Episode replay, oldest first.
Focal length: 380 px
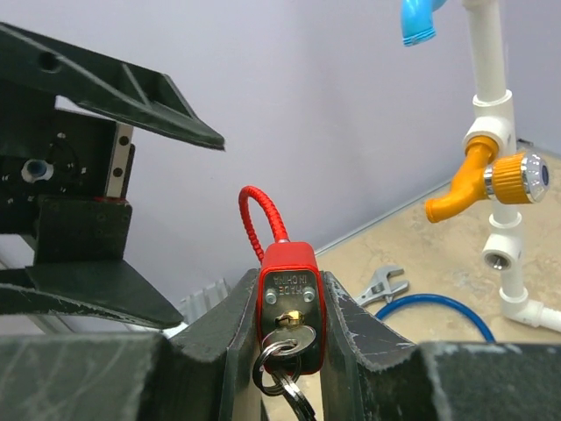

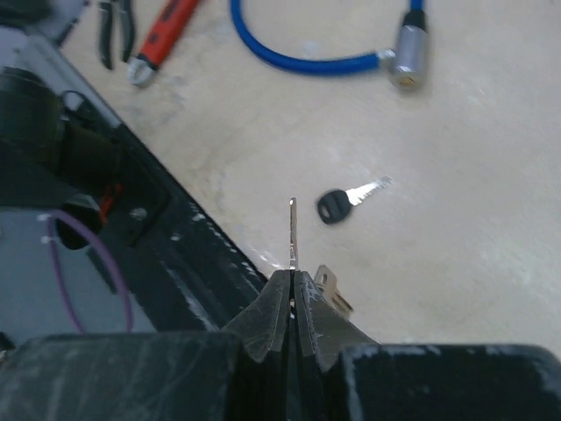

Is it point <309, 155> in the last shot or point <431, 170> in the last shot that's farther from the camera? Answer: point <309, 155> in the last shot
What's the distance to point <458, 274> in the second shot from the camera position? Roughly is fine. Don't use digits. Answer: twenty-six centimetres
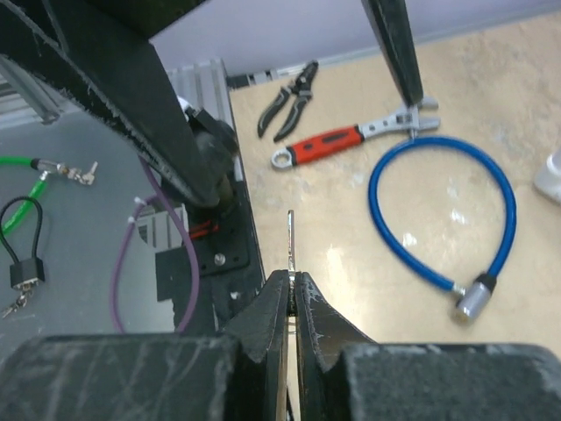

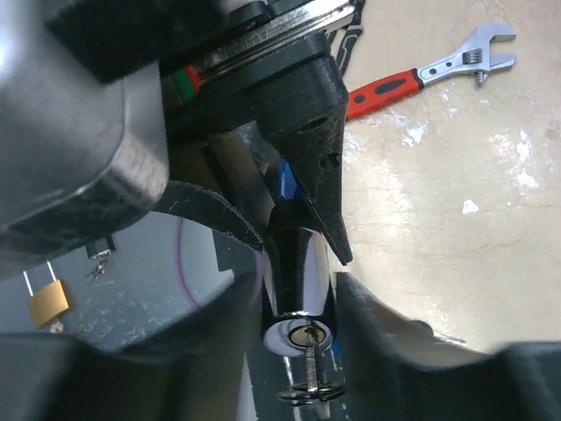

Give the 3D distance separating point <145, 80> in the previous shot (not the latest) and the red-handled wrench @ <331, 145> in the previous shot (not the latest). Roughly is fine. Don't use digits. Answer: forty centimetres
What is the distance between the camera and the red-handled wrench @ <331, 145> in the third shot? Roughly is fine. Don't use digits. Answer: fifty-three centimetres
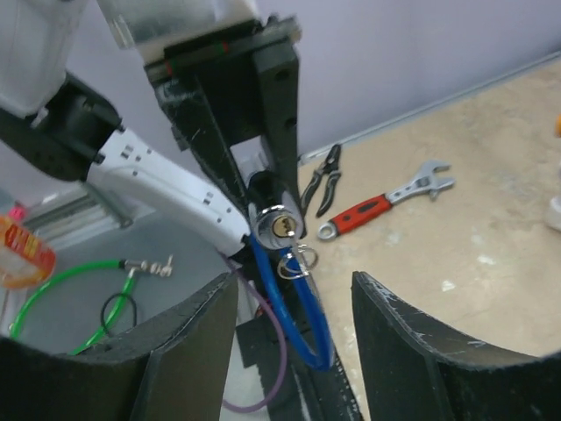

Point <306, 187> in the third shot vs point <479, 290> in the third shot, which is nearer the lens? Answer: point <479, 290> in the third shot
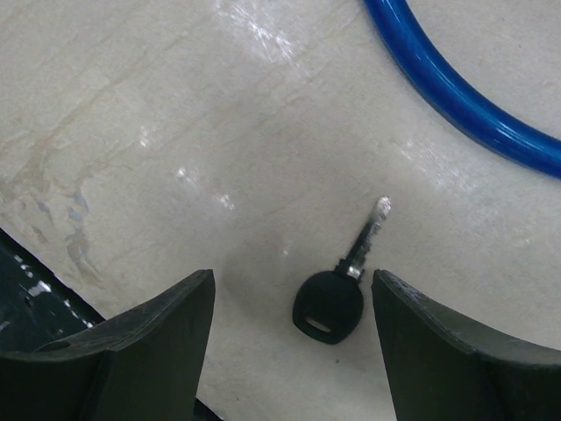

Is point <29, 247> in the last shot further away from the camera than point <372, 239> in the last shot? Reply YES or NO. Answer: YES
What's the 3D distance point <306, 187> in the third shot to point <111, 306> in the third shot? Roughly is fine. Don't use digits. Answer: twenty-eight centimetres
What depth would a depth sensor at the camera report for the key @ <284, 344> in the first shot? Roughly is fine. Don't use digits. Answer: ten centimetres
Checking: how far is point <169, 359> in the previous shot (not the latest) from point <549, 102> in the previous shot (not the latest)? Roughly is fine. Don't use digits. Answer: eighty-three centimetres
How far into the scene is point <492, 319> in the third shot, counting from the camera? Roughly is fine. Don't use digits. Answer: thirty-nine centimetres
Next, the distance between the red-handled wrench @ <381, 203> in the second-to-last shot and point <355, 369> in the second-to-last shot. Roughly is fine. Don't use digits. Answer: twenty-seven centimetres
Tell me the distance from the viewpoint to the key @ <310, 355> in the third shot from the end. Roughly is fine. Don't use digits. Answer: twelve centimetres
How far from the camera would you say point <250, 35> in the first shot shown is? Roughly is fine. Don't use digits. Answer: sixty-two centimetres
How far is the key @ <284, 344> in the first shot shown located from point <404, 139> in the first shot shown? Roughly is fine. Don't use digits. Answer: seventy-six centimetres
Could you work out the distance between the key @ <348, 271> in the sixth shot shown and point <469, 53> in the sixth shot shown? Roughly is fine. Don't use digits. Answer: nine centimetres
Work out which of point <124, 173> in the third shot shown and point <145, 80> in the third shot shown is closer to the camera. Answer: point <145, 80> in the third shot shown
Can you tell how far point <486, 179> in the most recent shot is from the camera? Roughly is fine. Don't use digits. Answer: fourteen centimetres
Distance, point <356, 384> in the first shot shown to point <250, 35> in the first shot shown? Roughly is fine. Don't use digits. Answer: sixty-four centimetres
